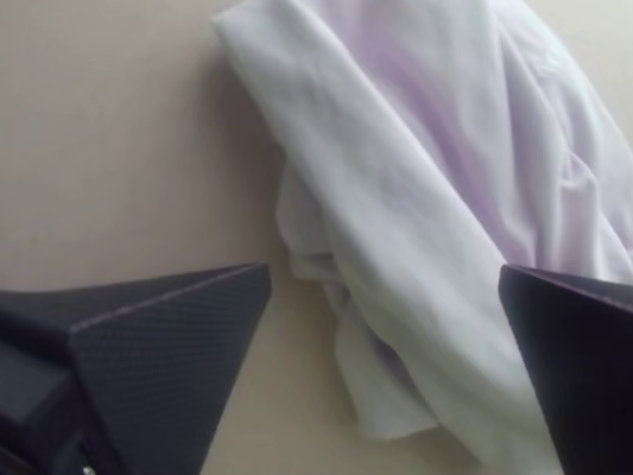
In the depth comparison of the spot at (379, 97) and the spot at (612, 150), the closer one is the spot at (379, 97).
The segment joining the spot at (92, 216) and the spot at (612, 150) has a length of 12.4 in.
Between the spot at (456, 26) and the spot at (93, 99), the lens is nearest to the spot at (456, 26).
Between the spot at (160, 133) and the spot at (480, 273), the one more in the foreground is the spot at (480, 273).
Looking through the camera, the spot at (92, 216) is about 9.3 in away.
